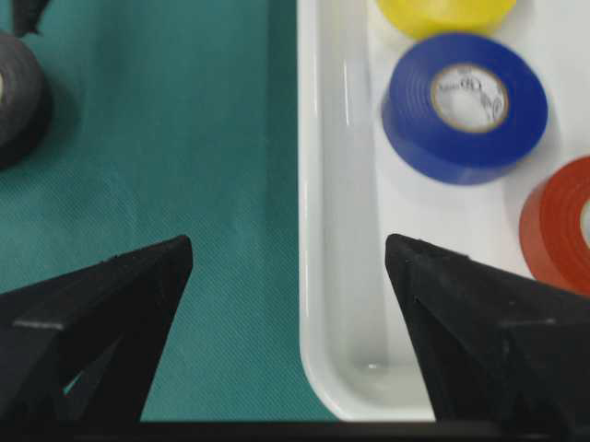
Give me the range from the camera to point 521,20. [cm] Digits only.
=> 31.8
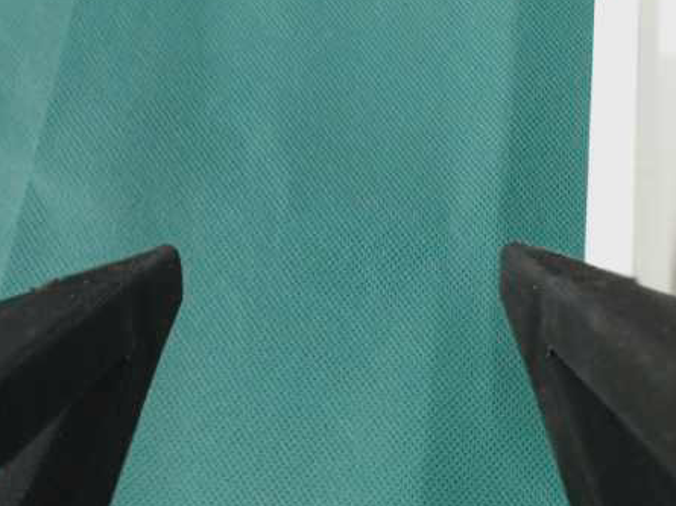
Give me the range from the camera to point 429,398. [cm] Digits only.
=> 24.1
